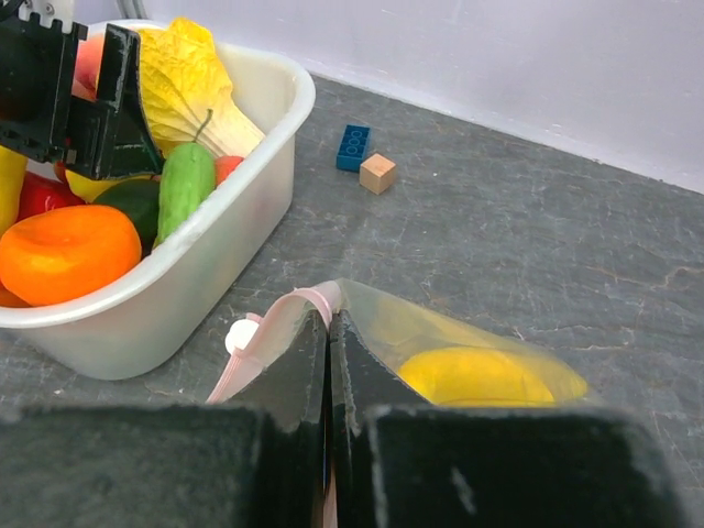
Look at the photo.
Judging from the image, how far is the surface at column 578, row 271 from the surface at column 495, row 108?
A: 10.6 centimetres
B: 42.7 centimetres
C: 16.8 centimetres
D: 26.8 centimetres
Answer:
D
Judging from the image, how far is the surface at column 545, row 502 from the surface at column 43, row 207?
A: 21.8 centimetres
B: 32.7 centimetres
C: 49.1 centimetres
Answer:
C
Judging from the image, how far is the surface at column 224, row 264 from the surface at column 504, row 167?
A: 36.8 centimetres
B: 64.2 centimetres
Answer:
A
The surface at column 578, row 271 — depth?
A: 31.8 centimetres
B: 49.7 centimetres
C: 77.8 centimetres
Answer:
B
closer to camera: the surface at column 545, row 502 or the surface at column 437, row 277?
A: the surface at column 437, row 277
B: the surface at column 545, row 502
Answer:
B
